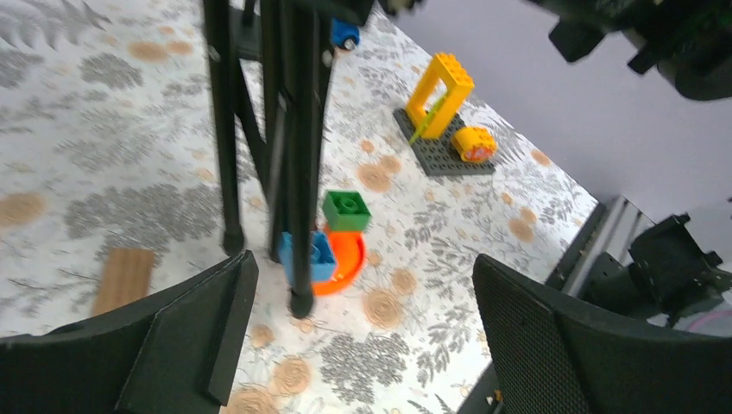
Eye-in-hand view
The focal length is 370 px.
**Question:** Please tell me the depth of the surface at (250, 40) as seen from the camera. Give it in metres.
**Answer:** Depth: 0.514 metres.

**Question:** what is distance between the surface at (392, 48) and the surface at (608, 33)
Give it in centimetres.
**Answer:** My estimate is 57.8 centimetres.

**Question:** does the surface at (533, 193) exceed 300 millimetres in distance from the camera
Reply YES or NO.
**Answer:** YES

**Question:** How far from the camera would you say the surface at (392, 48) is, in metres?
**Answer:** The depth is 0.702 metres.

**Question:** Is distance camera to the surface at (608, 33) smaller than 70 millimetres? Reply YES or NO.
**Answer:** NO

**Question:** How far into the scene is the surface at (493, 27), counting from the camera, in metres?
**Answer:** Around 0.712 metres.

